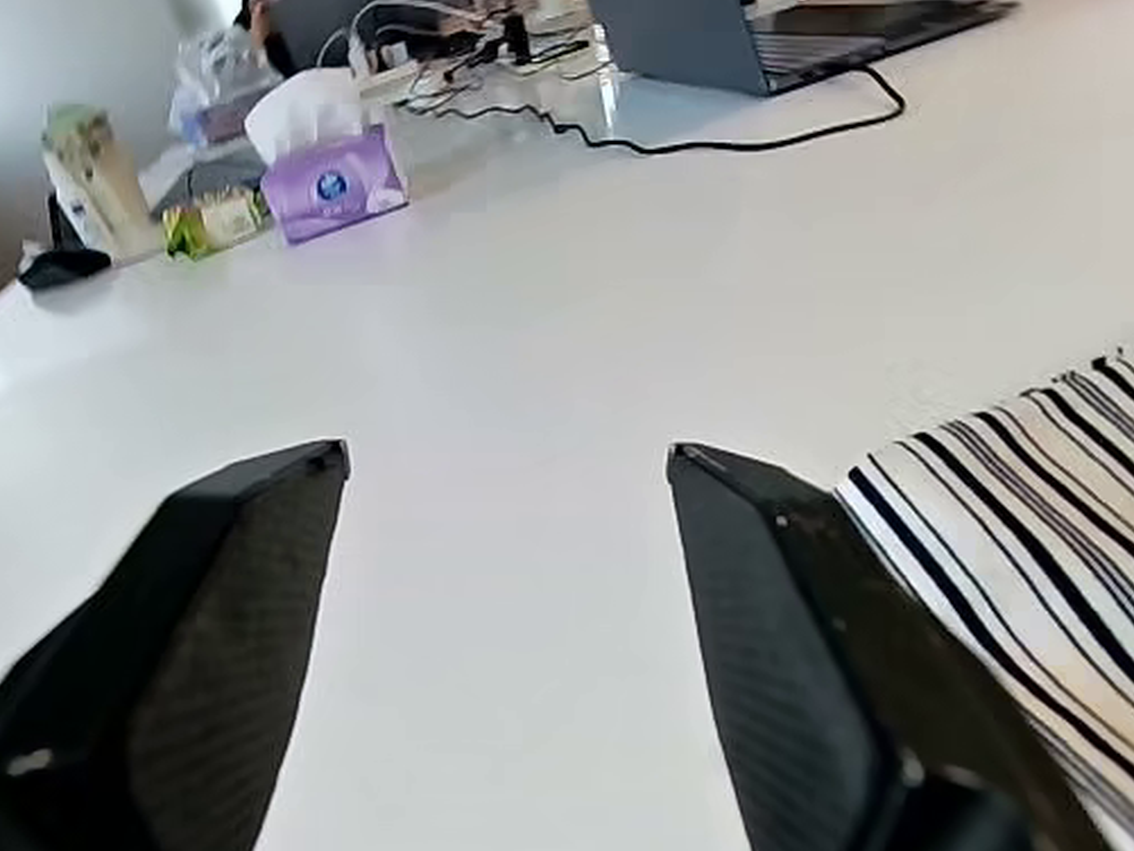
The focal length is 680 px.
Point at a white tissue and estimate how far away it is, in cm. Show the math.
Position in the image: (302, 112)
Endpoints: (248, 132), (359, 92)
Apparent size = sqrt((359 - 248)**2 + (132 - 92)**2) = 118 px
True size ~ 10.6 cm
Depth = focal length * true size / apparent size = 680 * 10.6 / 118 = 61.1 cm
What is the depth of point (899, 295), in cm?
26.9
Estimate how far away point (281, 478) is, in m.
0.080
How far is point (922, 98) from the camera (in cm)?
41.5
